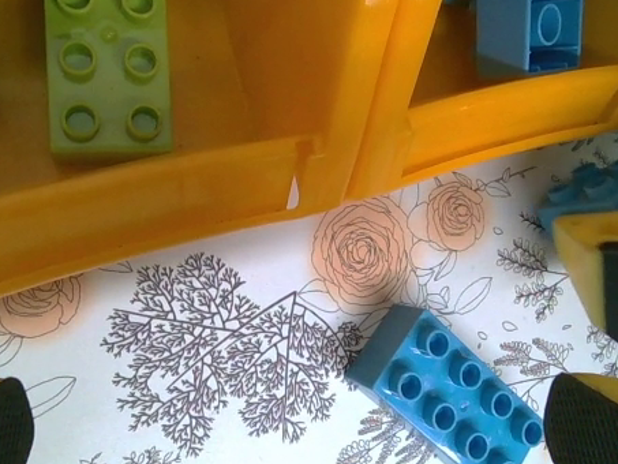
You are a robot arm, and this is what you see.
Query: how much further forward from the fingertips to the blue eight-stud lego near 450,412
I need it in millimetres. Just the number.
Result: 52
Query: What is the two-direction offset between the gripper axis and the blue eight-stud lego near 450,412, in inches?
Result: right: 2.1; down: 2.3
